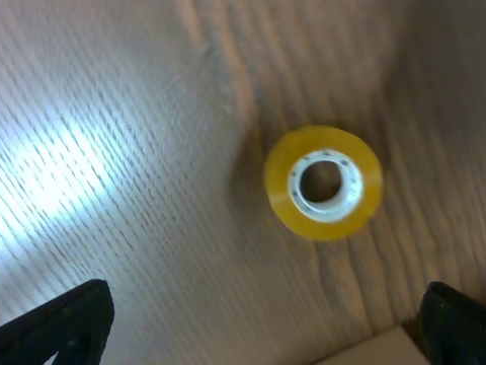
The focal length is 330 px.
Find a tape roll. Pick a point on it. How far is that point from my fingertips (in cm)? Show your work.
Where the fingertips would meet: at (260, 299), depth ~ 9.5 cm
Tape roll: at (323, 221), depth ~ 16.0 cm
Ahead = object depth - fingertip depth = 16.0 - 9.5 = 6.5 cm
Right of the fingertips ~ 3.0 cm
Down from the fingertips ~ -1.5 cm
Total distance = sqrt(ahead**2 + right**2 + down**2) = sqrt(6.5**2 + 3.0**2 + (-1.5)**2) = 7.3 cm
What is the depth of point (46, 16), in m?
0.139
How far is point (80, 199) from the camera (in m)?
0.160
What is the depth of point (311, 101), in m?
0.159
